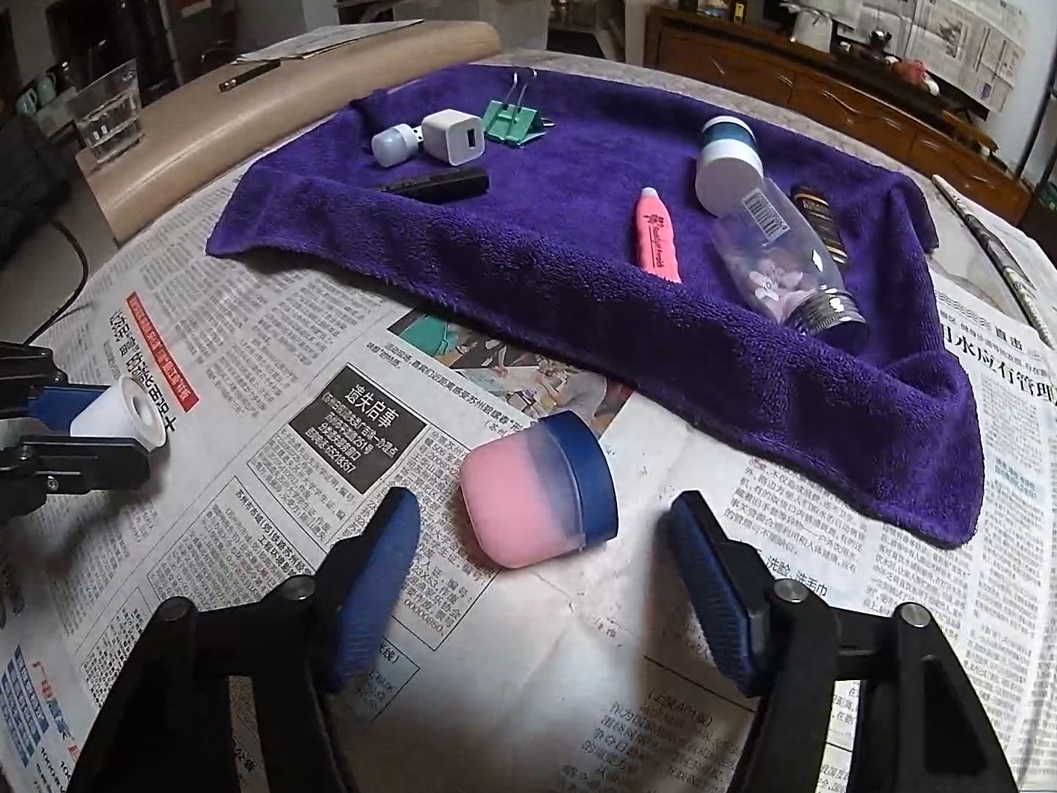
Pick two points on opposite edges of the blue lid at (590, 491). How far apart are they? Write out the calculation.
True size ≈ 3.5 cm
Edge pixels: (561, 412), (608, 538)
Size in pixels = sqrt((608 - 561)^2 + (538 - 412)^2) = 134 px
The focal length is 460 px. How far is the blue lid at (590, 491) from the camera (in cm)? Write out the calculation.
Distance = focal length * true size / size in pixels = 460 * 3.5 / 134 = 12.0 cm
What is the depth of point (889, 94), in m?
1.176
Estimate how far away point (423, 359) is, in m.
0.157
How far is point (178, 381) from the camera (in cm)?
15.1
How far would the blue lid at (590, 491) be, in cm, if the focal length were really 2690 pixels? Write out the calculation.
Distance = focal length * true size / size in pixels = 2690 * 3.5 / 134 = 70.3 cm
